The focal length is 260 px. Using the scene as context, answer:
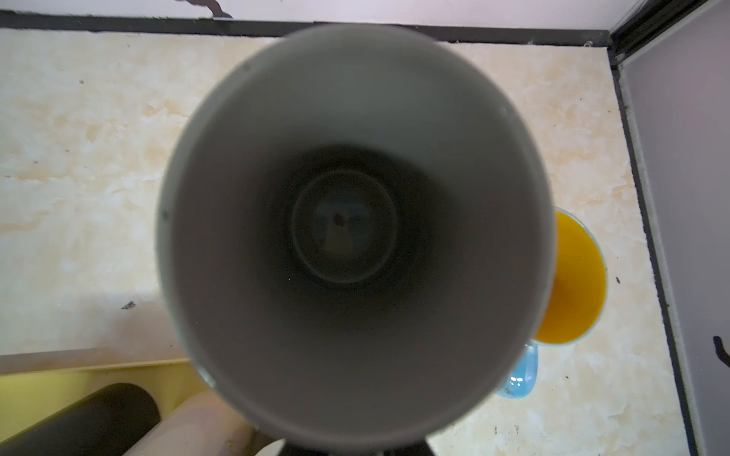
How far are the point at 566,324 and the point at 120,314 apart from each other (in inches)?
15.04

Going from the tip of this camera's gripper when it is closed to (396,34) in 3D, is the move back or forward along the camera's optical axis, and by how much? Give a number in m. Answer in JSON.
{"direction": "back", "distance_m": 0.043}

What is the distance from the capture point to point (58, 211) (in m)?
0.27

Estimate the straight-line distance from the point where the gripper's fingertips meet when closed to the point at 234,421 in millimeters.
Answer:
192

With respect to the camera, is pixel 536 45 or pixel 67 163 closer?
pixel 67 163

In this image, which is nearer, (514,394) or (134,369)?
(514,394)

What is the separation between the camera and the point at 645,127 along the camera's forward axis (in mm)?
356

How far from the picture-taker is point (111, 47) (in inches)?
11.76

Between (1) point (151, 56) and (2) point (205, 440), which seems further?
(1) point (151, 56)

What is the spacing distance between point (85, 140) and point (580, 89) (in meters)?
0.59

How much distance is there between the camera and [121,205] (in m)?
0.27

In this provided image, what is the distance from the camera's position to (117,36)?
0.989 ft

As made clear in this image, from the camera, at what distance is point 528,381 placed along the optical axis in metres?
0.17

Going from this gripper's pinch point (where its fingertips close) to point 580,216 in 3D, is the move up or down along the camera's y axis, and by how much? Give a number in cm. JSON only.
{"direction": "up", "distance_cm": 5.1}

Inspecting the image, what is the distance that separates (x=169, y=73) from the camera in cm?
29.7

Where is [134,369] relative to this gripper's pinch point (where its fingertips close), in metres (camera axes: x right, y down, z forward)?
(-0.207, 0.086, 0.148)

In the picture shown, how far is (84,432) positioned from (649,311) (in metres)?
0.53

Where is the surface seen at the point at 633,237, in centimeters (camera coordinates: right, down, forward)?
(32.4, 2.3, 29.6)

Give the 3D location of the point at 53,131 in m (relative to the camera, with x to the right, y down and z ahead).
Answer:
(-0.328, -0.087, 0.278)

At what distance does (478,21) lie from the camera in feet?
1.12

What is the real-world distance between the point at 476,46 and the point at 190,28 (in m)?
0.36

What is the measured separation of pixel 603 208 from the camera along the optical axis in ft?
0.98

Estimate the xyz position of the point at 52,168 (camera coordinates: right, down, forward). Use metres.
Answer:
(-0.322, -0.048, 0.272)

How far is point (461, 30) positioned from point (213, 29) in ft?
1.06

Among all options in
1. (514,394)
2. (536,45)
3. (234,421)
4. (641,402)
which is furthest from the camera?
(536,45)

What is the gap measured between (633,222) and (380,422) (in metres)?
0.41

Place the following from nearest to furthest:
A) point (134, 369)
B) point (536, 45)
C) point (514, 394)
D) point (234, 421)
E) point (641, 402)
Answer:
1. point (514, 394)
2. point (234, 421)
3. point (134, 369)
4. point (641, 402)
5. point (536, 45)
